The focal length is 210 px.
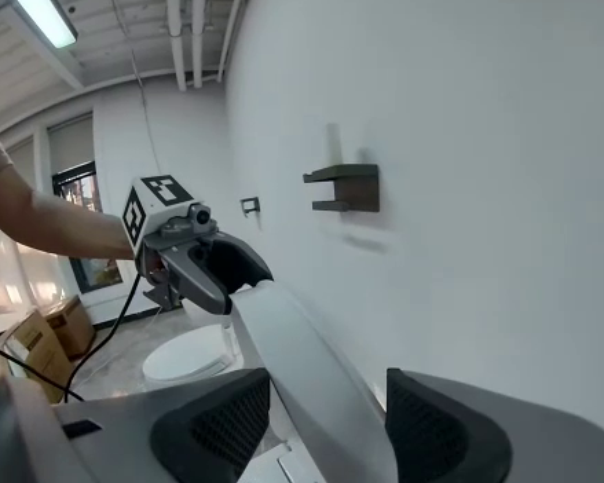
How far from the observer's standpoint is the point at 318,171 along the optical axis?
0.436 meters

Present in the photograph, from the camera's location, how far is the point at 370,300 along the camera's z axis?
0.503 m

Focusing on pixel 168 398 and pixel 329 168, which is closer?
pixel 168 398

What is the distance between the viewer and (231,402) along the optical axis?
0.060 metres

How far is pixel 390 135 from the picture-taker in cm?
36.2

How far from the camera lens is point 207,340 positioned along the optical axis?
3.074 feet

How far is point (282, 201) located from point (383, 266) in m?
0.658

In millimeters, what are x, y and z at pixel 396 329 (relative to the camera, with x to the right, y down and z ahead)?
(221, 203, 425)

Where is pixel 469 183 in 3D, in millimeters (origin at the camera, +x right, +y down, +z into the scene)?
(236, -91, 242)

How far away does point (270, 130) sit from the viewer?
0.975 meters

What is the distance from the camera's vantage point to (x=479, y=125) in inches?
8.27

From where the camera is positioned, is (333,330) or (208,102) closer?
(333,330)

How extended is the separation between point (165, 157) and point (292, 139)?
2.106 m

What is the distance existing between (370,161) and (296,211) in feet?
1.518

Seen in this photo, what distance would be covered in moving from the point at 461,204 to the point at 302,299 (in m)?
0.860

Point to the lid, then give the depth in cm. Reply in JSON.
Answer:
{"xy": [314, 396], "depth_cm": 8.9}

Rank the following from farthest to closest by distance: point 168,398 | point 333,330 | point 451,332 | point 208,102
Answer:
point 208,102
point 333,330
point 451,332
point 168,398

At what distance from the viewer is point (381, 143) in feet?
1.262
